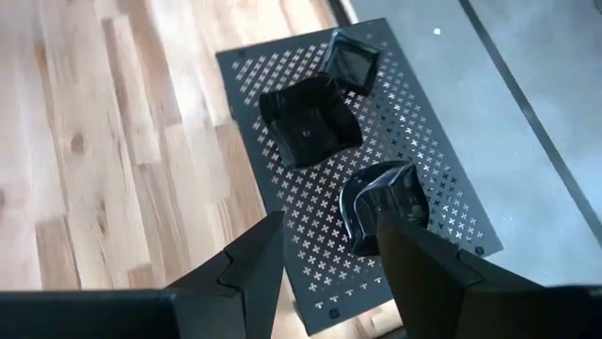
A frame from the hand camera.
Q: Say how far the tool tip is from the glossy black wavy-rimmed mini plate at (310, 121).
a: 10 inches
b: 5 inches
A: a
